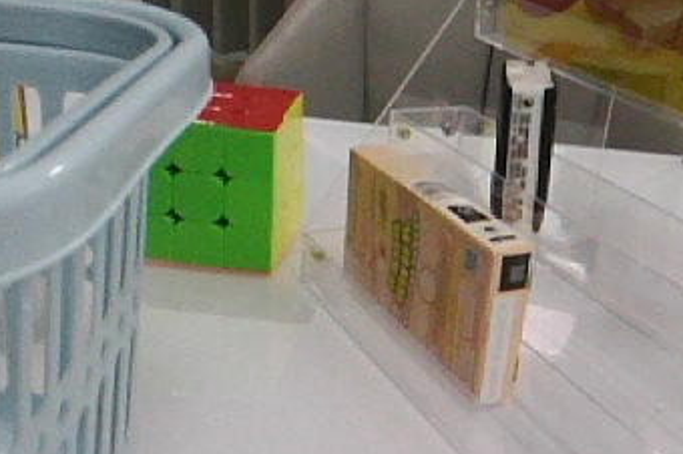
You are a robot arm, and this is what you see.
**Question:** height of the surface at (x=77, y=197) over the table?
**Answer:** 18.1 centimetres.

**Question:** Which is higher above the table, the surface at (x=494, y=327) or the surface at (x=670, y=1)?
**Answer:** The surface at (x=670, y=1).

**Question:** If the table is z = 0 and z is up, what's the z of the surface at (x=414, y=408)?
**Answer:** 0.0 centimetres.

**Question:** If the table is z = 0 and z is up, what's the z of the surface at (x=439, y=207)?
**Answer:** 8.9 centimetres.

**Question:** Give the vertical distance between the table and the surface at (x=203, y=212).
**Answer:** 3.7 centimetres.

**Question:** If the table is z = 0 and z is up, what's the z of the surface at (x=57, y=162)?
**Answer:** 18.9 centimetres.

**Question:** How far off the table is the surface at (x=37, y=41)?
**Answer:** 17.2 centimetres.

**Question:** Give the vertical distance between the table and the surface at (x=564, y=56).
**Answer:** 15.0 centimetres.

